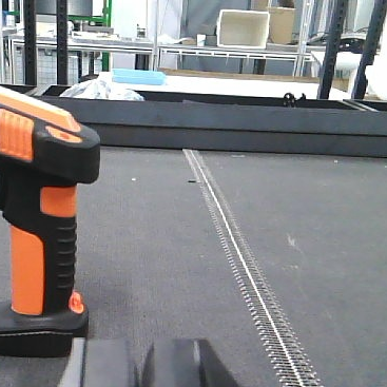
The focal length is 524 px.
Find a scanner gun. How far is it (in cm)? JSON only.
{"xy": [27, 211], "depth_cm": 33.1}
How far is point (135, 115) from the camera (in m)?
0.941
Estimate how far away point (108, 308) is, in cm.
42.9
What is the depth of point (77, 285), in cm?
46.3
